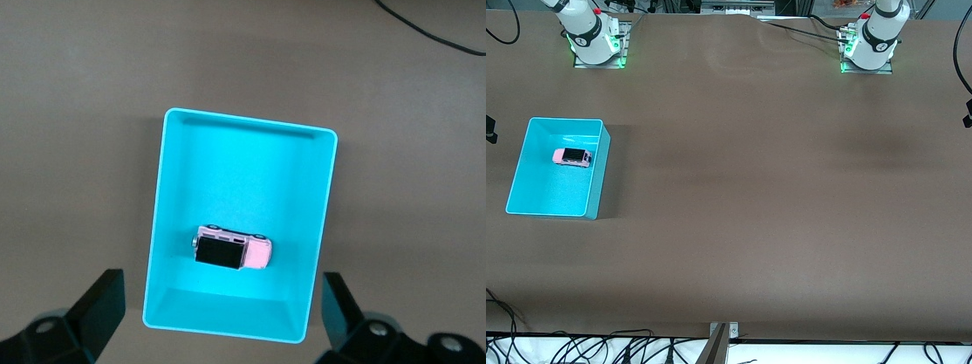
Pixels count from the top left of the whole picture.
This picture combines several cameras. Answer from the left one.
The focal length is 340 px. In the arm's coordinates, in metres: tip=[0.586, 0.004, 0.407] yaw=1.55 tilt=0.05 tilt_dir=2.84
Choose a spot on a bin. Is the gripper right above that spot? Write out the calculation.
Bin: pixel (246, 175)
Going straight down, the gripper lands at: (236, 175)
Error right in the picture ~ 0.017 m
Error up in the picture ~ -0.001 m
Picture right, in the arm's axes = (cos(yaw), sin(yaw)) = (cos(1.55), sin(1.55)) = (0.021, 1.000)
Picture up, in the arm's axes = (-sin(yaw), cos(yaw)) = (-1.000, 0.021)
Move = error right * picture right + error up * picture up = 0.017 * (0.021, 1.000) + (-0.001) * (-1.000, 0.021) = (0.001, 0.017) m
Goal = tip + move = (0.586, 0.004) + (0.001, 0.017) = (0.587, 0.021) m
Distance to move = sqrt(0.001**2 + 0.017**2) = 0.017 m
Lined up (within 0.02 m)? 0.017 < 0.02, so yes
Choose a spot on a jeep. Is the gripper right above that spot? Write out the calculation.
Jeep: pixel (233, 250)
Going straight down, the gripper lands at: (236, 175)
Error right in the picture ~ -0.006 m
Error up in the picture ~ -0.112 m
Picture right, in the arm's axes = (cos(yaw), sin(yaw)) = (cos(1.55), sin(1.55)) = (0.021, 1.000)
Picture up, in the arm's axes = (-sin(yaw), cos(yaw)) = (-1.000, 0.021)
Move = error right * picture right + error up * picture up = -0.006 * (0.021, 1.000) + (-0.112) * (-1.000, 0.021) = (0.112, -0.008) m
Goal = tip + move = (0.586, 0.004) + (0.112, -0.008) = (0.698, -0.004) m
Distance to move = sqrt(0.112**2 + (-0.008)**2) = 0.112 m
Lined up (within 0.02 m)? 0.112 >= 0.02, so no
